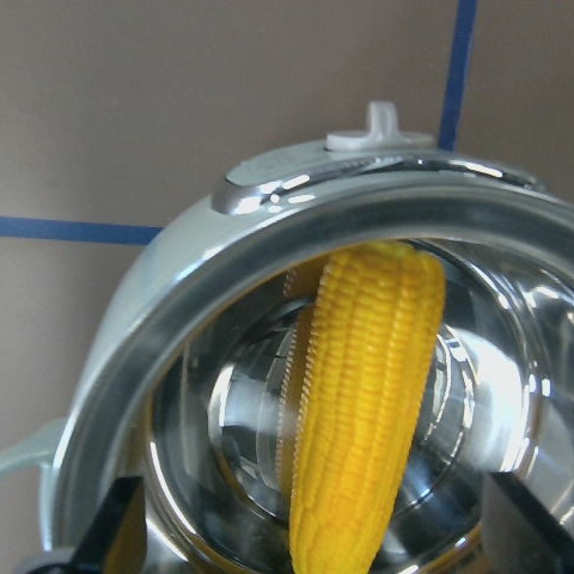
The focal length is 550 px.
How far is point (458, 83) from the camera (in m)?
0.284
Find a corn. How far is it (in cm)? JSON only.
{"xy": [378, 307], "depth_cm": 21.2}
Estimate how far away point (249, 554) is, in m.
0.256
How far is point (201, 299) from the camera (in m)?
0.161
